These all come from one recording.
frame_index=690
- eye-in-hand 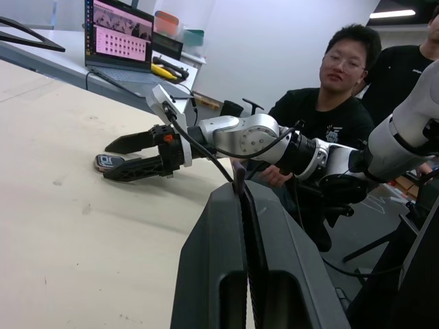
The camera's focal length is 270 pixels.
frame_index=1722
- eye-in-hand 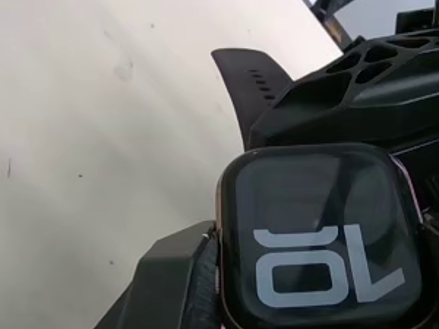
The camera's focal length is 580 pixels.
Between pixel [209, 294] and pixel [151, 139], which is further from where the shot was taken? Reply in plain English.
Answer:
Pixel [151, 139].
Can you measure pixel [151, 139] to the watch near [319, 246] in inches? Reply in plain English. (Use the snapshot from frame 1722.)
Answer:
Around 7 inches, point to point.
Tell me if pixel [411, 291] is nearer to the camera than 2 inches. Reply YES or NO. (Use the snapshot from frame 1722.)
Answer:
NO
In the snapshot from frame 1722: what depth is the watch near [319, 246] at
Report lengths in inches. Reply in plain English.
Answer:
About 4 inches from the camera.
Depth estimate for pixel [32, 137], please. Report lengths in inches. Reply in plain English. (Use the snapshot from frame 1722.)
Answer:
Its depth is about 8 inches.
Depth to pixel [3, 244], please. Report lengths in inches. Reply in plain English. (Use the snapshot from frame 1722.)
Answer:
7 inches.
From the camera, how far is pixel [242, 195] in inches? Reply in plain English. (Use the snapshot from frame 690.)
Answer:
It's 3 inches away.
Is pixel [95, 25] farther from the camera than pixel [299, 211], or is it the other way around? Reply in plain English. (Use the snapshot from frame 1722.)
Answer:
Pixel [95, 25] is further away.
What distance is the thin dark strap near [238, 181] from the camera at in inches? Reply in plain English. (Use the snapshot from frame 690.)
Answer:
4 inches or so.
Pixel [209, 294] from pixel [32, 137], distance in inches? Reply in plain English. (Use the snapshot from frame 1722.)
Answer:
~5 inches
